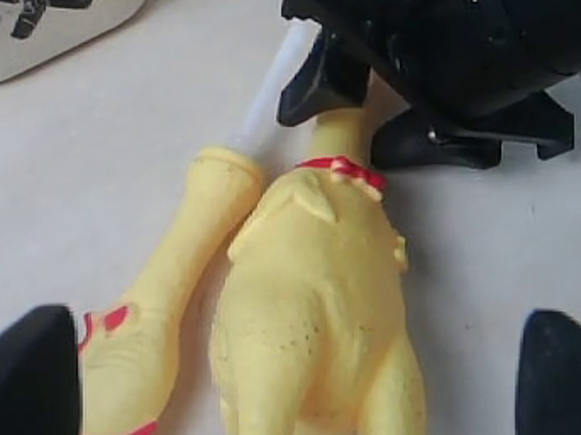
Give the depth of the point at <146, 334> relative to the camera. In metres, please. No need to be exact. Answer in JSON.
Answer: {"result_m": 0.38}
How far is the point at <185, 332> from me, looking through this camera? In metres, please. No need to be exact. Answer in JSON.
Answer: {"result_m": 0.41}
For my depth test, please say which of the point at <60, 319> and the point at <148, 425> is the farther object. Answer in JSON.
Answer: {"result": "point at <148, 425>"}
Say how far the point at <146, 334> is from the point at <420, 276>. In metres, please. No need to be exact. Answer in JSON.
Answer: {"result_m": 0.14}
